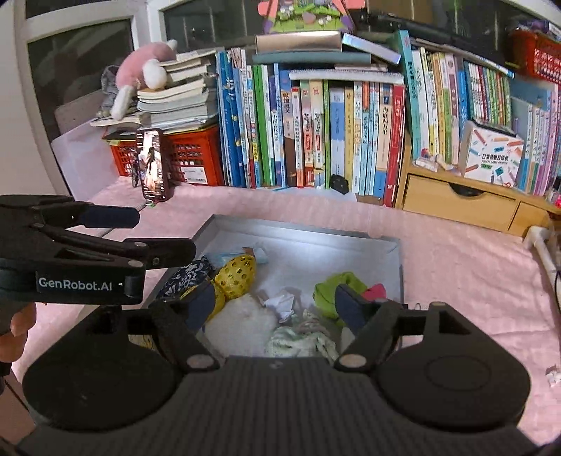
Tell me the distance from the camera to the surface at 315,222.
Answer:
roughly 17.7 inches
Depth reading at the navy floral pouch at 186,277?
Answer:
roughly 11.8 inches
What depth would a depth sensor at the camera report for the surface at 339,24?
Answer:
roughly 14.9 inches
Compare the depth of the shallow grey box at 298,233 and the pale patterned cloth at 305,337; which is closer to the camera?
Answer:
the pale patterned cloth
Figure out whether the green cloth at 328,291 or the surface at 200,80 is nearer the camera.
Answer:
the green cloth at 328,291
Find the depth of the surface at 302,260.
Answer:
roughly 14.7 inches
